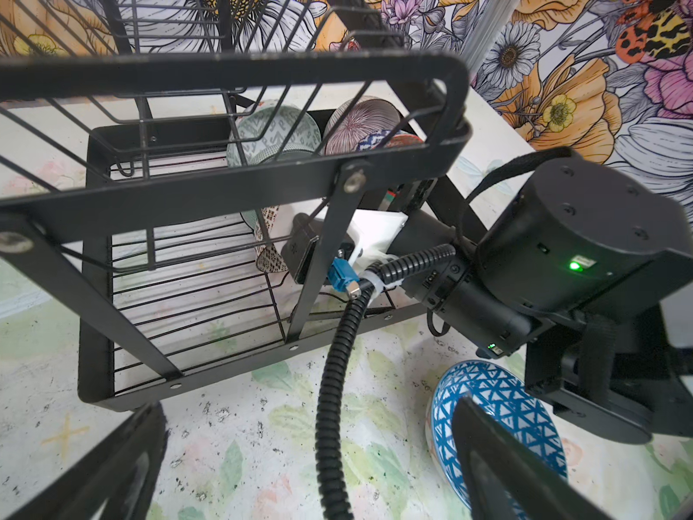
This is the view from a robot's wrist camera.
- Less than 1.3 inches between the lens and the point at 186,84?
A. No
B. Yes
- A
- How distant is the point at 53,318 from the point at 64,207?
A. 7 inches
B. 11 inches
- B
- Can you tell how far the point at 616,482 is from the camera?
A. 7 inches
B. 13 inches
C. 4 inches
- B
